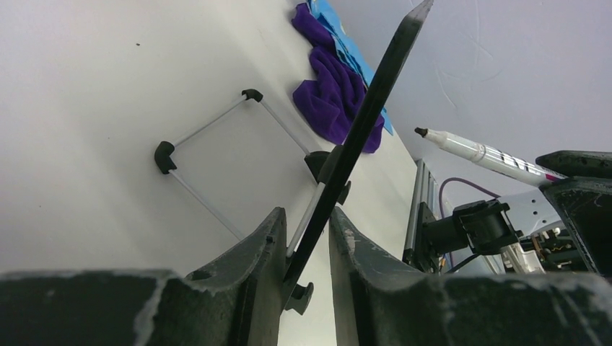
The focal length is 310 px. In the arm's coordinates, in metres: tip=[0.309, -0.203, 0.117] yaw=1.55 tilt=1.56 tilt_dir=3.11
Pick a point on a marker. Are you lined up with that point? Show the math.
Marker: pixel (491, 158)
Going straight down, the gripper lands at: (187, 274)
Error right in the picture ≈ 0.043 m
Error up in the picture ≈ 0.015 m
Picture right, in the arm's axes = (cos(yaw), sin(yaw)) = (cos(1.55), sin(1.55)) = (0.021, 1.000)
Picture up, in the arm's axes = (-sin(yaw), cos(yaw)) = (-1.000, 0.021)
Move = error right × picture right + error up × picture up = 0.043 × (0.021, 1.000) + 0.015 × (-1.000, 0.021) = (-0.014, 0.043) m
New position = tip + move = (0.309, -0.203) + (-0.014, 0.043) = (0.295, -0.160) m
Length of the move = √((-0.014)² + 0.043²) = 0.045 m
Lined up (within 0.02 m)? 0.045 ≥ 0.02, so no
